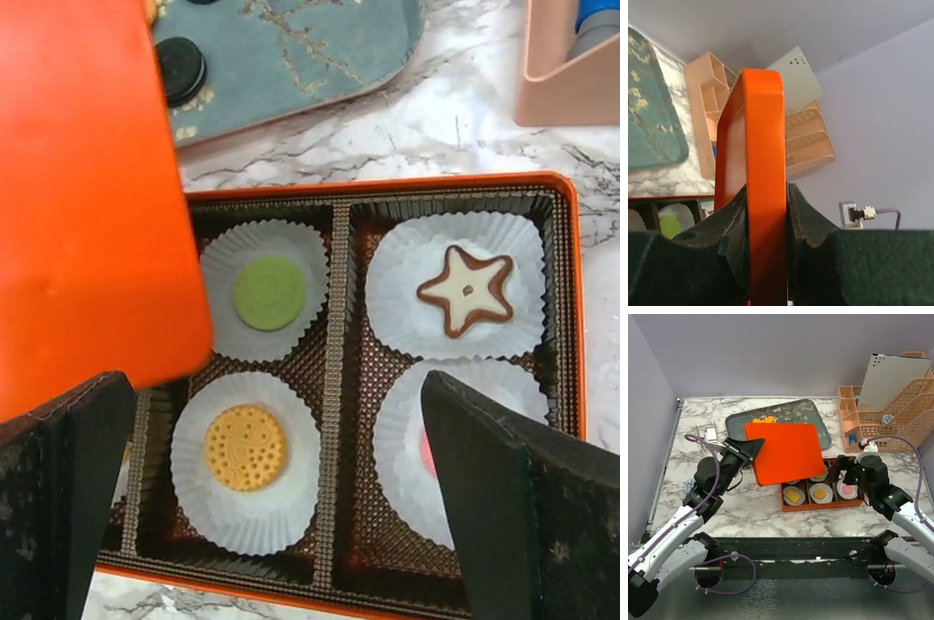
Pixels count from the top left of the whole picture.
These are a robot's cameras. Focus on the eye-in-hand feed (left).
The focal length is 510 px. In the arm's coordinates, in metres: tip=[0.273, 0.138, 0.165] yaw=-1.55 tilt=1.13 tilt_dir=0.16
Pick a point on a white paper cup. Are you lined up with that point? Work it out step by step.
White paper cup: pixel (229, 334)
Where the gripper would land, going straight down: (345, 408)
Error right in the image: about -0.075 m
Error up in the image: about 0.048 m
Image right, in the arm's axes = (cos(yaw), sin(yaw)) = (cos(-1.55), sin(-1.55)) = (0.021, -1.000)
Image up, in the arm's axes = (-sin(yaw), cos(yaw)) = (1.000, 0.021)
Move = error right * image right + error up * image up = -0.075 * (0.021, -1.000) + 0.048 * (1.000, 0.021) = (0.046, 0.076) m
Goal = tip + move = (0.273, 0.138) + (0.046, 0.076) = (0.319, 0.214) m
Distance to move = sqrt(0.046^2 + 0.076^2) = 0.089 m
Lined up (within 0.02 m)? 0.089 >= 0.02, so no
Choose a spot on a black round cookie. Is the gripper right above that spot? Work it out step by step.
Black round cookie: pixel (179, 66)
Where the gripper would land, going straight down: (345, 408)
Error right in the image: about -0.109 m
Error up in the image: about 0.233 m
Image right, in the arm's axes = (cos(yaw), sin(yaw)) = (cos(-1.55), sin(-1.55)) = (0.021, -1.000)
Image up, in the arm's axes = (-sin(yaw), cos(yaw)) = (1.000, 0.021)
Move = error right * image right + error up * image up = -0.109 * (0.021, -1.000) + 0.233 * (1.000, 0.021) = (0.231, 0.114) m
Goal = tip + move = (0.273, 0.138) + (0.231, 0.114) = (0.504, 0.252) m
Distance to move = sqrt(0.231^2 + 0.114^2) = 0.258 m
Lined up (within 0.02 m)? 0.258 >= 0.02, so no
